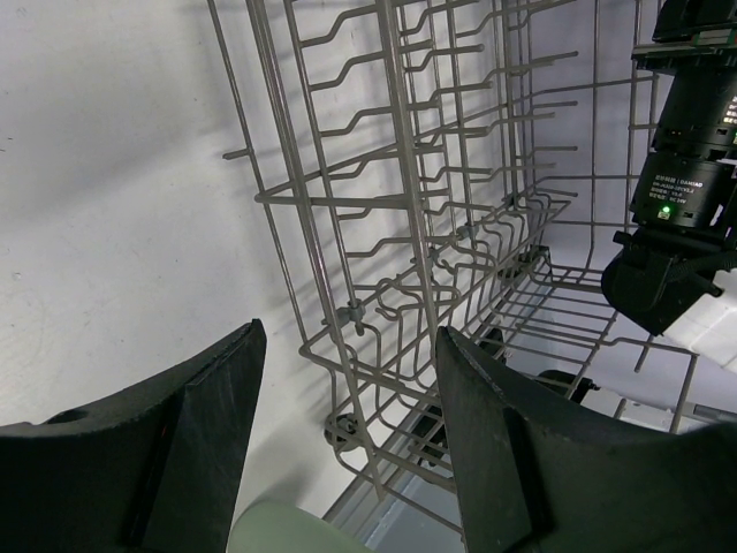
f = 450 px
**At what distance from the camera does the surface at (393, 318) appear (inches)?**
17.5 in

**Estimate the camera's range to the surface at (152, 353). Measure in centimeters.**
27.8 cm

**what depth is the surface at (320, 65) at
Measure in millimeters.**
335 mm

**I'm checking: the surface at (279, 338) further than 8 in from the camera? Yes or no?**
Yes

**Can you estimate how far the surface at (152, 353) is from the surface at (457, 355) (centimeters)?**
22.7 cm

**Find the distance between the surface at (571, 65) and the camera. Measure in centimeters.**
50.4 cm

